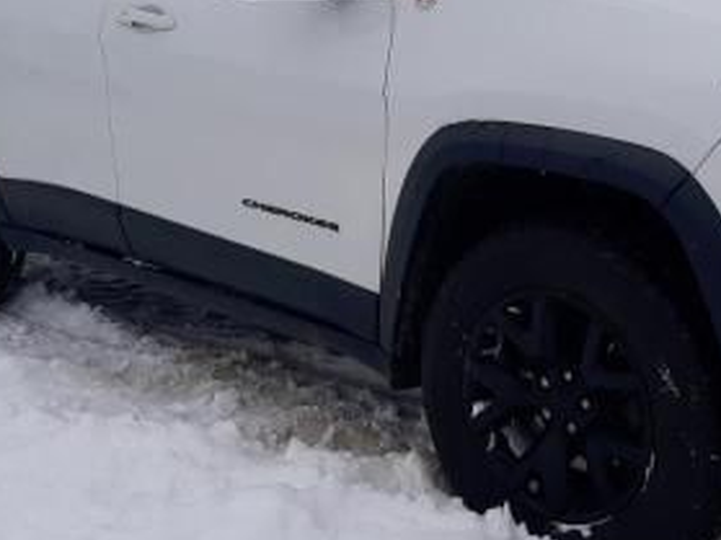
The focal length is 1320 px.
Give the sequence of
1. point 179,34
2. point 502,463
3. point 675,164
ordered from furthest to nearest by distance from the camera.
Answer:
point 179,34 → point 502,463 → point 675,164

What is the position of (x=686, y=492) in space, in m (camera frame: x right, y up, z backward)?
(0.67, -0.46, -2.71)

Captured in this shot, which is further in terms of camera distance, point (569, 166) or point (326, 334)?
point (326, 334)

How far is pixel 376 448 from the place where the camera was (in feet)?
12.3

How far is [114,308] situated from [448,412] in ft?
7.42

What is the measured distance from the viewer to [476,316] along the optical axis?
119 inches

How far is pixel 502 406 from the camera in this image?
3.04 m

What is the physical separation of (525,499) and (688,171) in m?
0.89

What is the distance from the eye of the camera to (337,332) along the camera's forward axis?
3.47m

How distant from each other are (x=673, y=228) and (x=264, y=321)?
55.9 inches

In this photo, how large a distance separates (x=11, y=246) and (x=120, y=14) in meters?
1.12

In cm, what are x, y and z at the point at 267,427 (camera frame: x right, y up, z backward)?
(-26, -45, -386)

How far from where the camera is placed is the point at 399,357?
3291 millimetres

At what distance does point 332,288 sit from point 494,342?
0.55m

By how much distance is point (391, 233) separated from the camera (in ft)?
10.5

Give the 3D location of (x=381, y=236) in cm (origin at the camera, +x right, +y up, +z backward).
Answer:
(5, 8, -323)

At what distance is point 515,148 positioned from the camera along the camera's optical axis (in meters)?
2.86

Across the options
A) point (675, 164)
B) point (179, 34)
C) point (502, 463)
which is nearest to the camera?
point (675, 164)

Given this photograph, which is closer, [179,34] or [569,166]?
[569,166]

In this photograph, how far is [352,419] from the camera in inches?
156

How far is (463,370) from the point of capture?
308cm

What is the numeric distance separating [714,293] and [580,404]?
0.45 m

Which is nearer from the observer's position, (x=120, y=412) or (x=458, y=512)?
(x=458, y=512)
